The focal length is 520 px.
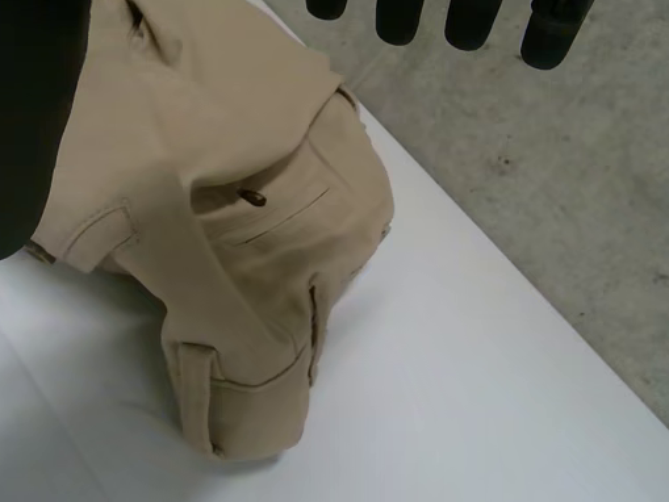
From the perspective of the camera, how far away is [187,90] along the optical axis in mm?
292

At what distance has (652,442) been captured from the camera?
0.581 meters

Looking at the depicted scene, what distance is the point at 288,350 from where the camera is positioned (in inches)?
10.67

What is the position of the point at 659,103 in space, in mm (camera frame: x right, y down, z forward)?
(332, -152, 538)

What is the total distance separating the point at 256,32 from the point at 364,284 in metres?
0.223

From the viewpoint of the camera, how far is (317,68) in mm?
358

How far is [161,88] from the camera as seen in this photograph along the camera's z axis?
0.283m

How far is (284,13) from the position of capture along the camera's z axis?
0.712 meters

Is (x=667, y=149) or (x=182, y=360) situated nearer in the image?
(x=182, y=360)

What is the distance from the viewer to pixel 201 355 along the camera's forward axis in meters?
0.261

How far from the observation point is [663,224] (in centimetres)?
56.4

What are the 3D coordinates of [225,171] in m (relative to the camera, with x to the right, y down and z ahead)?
(-0.059, -0.043, 0.277)

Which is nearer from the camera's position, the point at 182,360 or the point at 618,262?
the point at 182,360

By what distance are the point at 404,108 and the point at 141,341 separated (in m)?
0.470

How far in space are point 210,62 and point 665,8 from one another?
0.466m

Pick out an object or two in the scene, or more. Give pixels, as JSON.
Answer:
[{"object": "buttoned pocket", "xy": [255, 196]}]

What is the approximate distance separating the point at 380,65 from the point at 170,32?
396 millimetres
